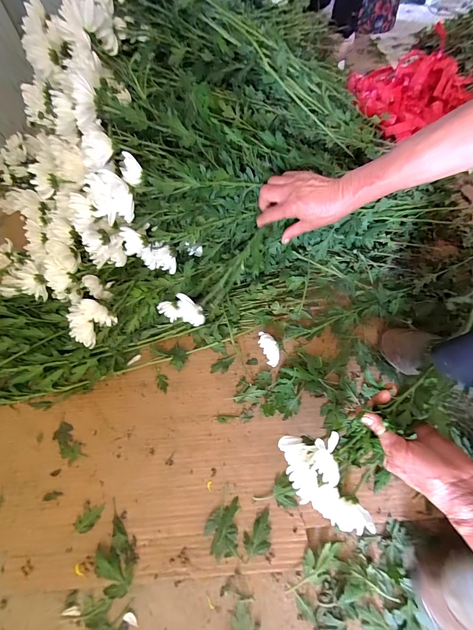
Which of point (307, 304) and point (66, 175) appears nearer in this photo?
point (66, 175)

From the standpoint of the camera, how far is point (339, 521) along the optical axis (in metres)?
0.312

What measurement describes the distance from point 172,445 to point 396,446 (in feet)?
1.052

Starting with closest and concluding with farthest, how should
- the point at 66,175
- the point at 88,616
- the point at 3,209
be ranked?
the point at 88,616, the point at 66,175, the point at 3,209

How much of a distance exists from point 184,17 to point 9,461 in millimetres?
827

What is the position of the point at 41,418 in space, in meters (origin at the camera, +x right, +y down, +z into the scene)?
(-0.328, 0.176, 0.503)

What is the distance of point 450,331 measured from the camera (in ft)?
1.720

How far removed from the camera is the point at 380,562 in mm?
375

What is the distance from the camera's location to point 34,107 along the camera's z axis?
1.643 ft

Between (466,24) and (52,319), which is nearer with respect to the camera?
(52,319)

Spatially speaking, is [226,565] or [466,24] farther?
[466,24]

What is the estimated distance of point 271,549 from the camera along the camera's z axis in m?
0.385

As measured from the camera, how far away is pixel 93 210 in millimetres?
401

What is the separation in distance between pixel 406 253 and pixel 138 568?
28.82 inches

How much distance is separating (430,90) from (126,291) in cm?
113.3

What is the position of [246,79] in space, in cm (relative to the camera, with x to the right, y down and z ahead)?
(2.1, -48.4, 59.2)

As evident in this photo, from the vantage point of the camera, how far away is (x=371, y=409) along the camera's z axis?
362mm

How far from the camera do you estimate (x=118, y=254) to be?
49.7 cm

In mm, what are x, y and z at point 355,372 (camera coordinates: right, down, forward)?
(209, 101, 504)

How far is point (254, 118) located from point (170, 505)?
0.671 meters

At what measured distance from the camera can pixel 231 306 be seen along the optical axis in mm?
567

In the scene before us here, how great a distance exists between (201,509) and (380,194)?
1.657ft

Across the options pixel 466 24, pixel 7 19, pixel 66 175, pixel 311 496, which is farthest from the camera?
pixel 466 24
